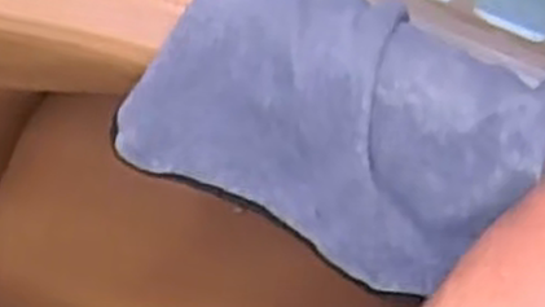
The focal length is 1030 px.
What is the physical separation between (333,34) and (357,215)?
103 millimetres

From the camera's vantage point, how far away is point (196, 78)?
56.8cm

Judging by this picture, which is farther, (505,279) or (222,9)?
(222,9)

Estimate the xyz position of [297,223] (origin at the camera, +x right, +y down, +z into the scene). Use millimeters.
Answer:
(15, 42, 620)

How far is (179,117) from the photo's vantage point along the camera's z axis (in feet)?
1.932

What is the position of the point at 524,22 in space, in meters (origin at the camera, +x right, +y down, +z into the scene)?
(0.417, -0.215, 1.710)

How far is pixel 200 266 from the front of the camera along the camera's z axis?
97.9 centimetres

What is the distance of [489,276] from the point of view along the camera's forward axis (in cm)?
46.1

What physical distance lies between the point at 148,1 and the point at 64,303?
1.538ft

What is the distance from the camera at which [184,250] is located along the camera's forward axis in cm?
97.8

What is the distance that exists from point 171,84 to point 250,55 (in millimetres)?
49

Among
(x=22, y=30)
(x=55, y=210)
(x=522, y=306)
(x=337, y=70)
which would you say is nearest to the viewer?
(x=522, y=306)

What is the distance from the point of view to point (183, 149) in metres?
0.604

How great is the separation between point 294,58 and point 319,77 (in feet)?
0.063

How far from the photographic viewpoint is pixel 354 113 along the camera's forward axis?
0.544 m

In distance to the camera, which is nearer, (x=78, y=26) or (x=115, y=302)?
(x=78, y=26)

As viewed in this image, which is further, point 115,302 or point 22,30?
point 115,302

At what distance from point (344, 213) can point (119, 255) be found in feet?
1.456

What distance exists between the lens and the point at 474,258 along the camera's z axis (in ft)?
1.538

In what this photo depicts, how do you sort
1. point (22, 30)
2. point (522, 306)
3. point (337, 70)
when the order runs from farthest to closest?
point (22, 30)
point (337, 70)
point (522, 306)

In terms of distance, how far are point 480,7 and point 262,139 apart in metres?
1.224

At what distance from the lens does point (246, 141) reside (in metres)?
0.591

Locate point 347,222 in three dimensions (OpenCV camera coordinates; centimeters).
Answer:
(4.2, 3.9, 57.9)
